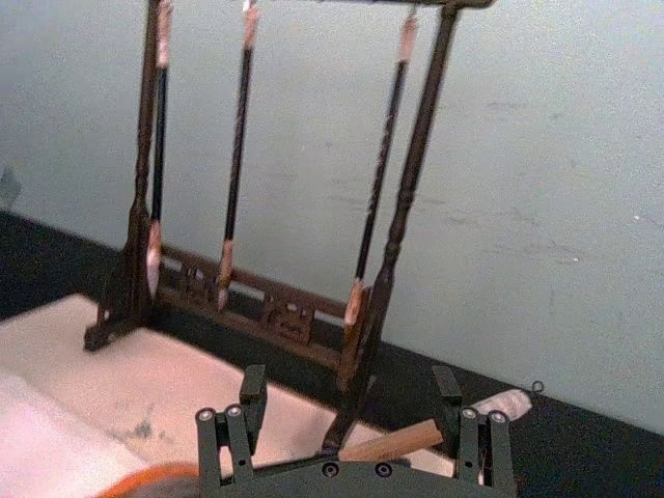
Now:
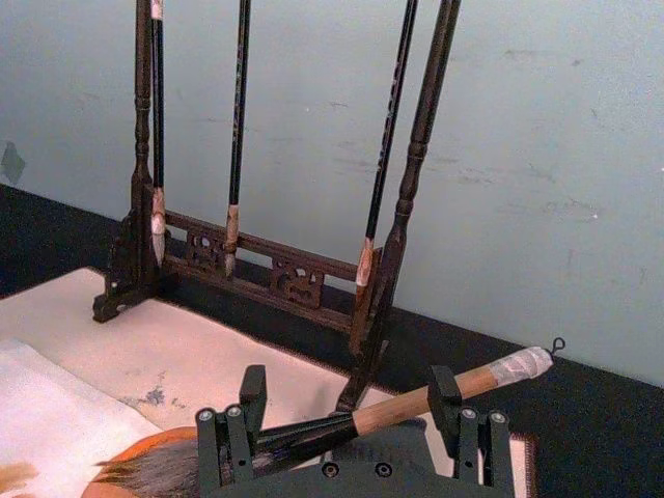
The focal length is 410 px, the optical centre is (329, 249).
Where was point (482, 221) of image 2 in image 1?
[469, 260]
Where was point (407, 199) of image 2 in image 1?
[395, 242]
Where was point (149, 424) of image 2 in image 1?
[138, 459]
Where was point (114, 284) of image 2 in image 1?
[107, 314]
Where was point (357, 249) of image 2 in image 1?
[347, 287]
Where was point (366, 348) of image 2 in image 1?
[354, 383]
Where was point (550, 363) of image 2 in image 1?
[529, 406]
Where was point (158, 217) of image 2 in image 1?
[154, 249]
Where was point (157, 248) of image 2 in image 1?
[151, 280]
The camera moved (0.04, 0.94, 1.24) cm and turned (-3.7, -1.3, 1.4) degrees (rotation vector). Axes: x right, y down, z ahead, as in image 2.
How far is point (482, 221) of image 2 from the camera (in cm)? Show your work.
In image 1: (469, 260)
Lens distortion: small
Corrected for the turn = (469, 260) rotated by (3.7, 1.3, -1.4) degrees = (479, 230)
Disparity in y = 230 − 221 = 9 px, too small to triangulate
Estimated depth ≈ 43.0 cm
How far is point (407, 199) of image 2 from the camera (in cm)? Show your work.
In image 1: (395, 242)
Lens distortion: small
Corrected for the turn = (395, 242) rotated by (3.7, 1.3, -1.4) degrees = (404, 214)
Disparity in y = 214 − 199 = 15 px
Pixels from centre = 214 − 249 = -35 px
Depth = (focal length × move down − pixels from centre × move ahead) ÷ disparity = (410 × 0.94 − (-35) × 1.24) ÷ 15 = (385.4 − (-43.4)) ÷ 15 = 428.8 ÷ 15 = 28.6 cm
